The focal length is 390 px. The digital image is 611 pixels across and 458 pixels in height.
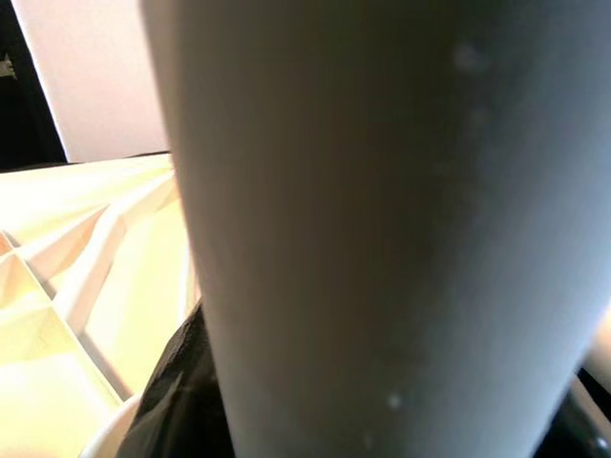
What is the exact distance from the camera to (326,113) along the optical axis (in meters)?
0.035

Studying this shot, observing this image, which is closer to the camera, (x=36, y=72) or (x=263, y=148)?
(x=263, y=148)

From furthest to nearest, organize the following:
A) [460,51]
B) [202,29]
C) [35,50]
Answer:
[35,50], [202,29], [460,51]

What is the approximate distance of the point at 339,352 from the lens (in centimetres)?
4.6

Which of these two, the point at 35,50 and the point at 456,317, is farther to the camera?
the point at 35,50

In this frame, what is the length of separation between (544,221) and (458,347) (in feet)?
0.059

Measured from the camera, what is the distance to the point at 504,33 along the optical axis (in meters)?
0.033

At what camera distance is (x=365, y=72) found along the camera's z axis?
0.034m

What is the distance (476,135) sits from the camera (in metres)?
0.036

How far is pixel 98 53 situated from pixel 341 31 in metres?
0.645

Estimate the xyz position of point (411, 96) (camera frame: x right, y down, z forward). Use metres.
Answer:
(0.010, -0.011, 0.034)

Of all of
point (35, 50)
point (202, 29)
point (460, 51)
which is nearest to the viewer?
point (460, 51)

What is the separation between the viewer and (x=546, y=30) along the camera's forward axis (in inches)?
1.29

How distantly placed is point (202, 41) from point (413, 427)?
66 mm

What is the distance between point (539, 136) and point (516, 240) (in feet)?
0.039

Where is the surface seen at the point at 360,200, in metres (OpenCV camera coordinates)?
(0.006, -0.002, 0.038)

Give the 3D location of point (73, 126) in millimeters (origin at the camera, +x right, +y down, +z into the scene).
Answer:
(-358, -150, 591)

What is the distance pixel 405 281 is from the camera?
4.1 cm

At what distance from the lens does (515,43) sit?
3.3 centimetres

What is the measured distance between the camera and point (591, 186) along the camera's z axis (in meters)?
0.041

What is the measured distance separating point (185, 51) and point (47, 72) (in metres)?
0.642

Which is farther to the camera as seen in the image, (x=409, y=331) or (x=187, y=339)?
(x=187, y=339)
